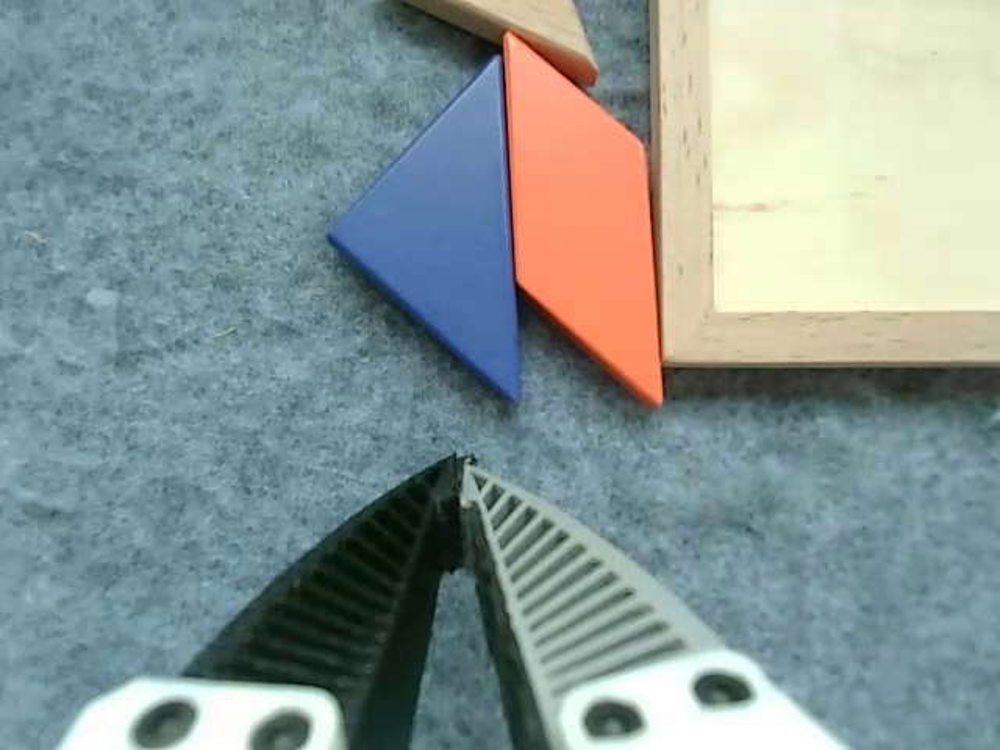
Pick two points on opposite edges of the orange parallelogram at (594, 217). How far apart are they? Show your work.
True size ≈ 2.5 cm
Edges: (512, 223), (649, 214)
Size in pixels = √((649 - 512)² + (223 - 214)²) = 137 px
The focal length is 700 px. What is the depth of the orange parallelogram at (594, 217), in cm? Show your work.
Depth = focal length × true size / size in pixels = 700 × 2.5 / 137 = 12.8 cm
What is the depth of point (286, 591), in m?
0.094
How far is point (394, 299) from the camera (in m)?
0.127
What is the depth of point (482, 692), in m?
0.128
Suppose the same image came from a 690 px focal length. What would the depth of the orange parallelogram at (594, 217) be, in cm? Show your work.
Depth = focal length × true size / size in pixels = 690 × 2.5 / 137 = 12.6 cm
